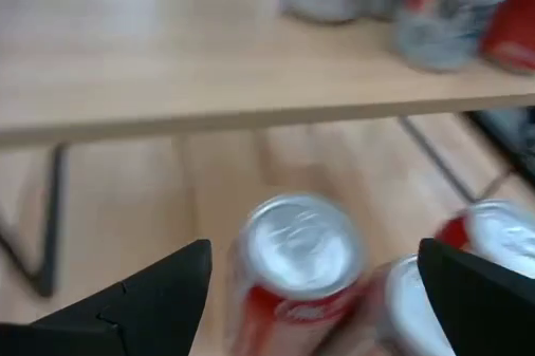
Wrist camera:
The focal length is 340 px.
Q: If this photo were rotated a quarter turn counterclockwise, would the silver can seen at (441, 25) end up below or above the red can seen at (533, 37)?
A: below
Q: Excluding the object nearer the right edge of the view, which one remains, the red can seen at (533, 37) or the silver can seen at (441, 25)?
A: the silver can
